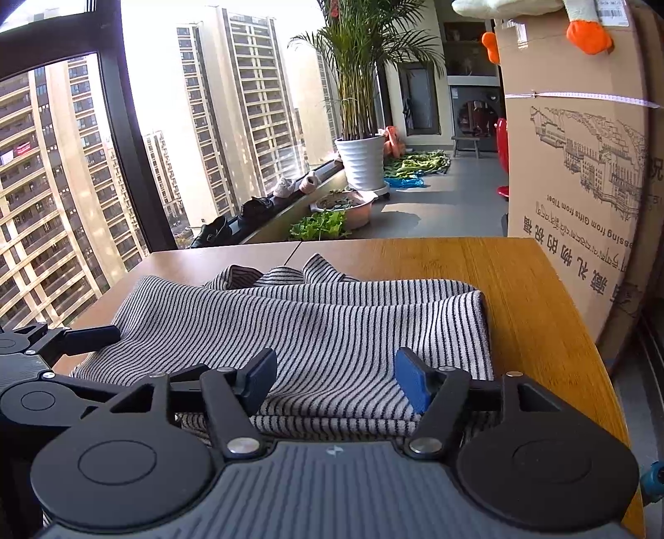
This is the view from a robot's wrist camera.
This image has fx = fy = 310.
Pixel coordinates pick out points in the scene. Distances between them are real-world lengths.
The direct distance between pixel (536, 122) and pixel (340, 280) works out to 0.68 metres.
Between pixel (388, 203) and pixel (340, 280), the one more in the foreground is pixel (340, 280).
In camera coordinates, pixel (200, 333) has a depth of 0.19 metres.
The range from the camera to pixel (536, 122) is 0.54 metres.
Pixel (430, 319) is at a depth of 0.17 metres.
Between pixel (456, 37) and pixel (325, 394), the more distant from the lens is pixel (456, 37).
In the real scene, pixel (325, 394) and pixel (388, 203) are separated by 1.86 metres, point to point.
